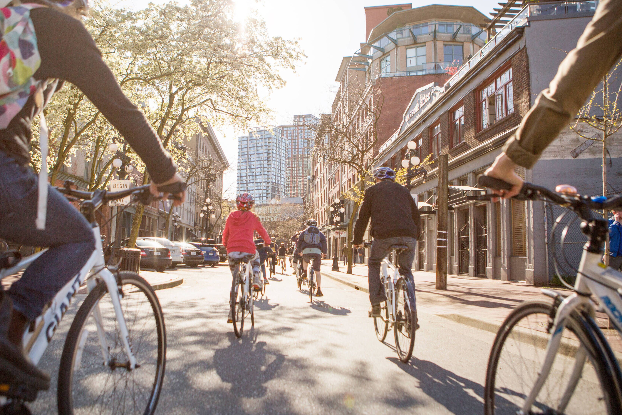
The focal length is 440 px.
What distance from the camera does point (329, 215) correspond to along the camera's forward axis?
55632 mm

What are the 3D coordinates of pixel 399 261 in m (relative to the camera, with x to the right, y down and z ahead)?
(0.95, 0.58, 4.82)

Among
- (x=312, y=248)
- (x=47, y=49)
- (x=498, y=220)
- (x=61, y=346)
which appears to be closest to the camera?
(x=47, y=49)

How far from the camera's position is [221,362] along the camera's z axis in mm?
3981

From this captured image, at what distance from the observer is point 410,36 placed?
4145 cm

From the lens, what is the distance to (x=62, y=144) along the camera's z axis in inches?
653

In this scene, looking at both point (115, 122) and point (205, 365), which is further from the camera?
point (205, 365)

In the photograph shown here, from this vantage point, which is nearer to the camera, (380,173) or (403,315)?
(403,315)

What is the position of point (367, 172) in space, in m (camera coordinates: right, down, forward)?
(2.80, -1.73, 22.01)

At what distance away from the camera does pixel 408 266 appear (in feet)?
15.9

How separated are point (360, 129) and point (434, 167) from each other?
21501 mm

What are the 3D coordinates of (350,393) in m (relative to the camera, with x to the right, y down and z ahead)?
(0.28, 1.35, 3.24)

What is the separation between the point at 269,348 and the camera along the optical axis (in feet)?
15.3

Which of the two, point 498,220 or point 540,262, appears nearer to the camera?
point 540,262

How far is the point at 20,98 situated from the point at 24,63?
12 centimetres

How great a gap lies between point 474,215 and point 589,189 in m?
5.32

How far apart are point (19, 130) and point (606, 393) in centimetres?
219

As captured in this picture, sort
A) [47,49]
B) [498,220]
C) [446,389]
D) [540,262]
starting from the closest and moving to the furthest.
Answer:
[47,49]
[446,389]
[540,262]
[498,220]

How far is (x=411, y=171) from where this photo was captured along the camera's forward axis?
16.3 m

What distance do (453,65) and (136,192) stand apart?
37.8 meters

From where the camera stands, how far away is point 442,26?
40.9 metres

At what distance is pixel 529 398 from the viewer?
1891 millimetres

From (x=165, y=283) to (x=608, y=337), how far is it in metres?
9.82
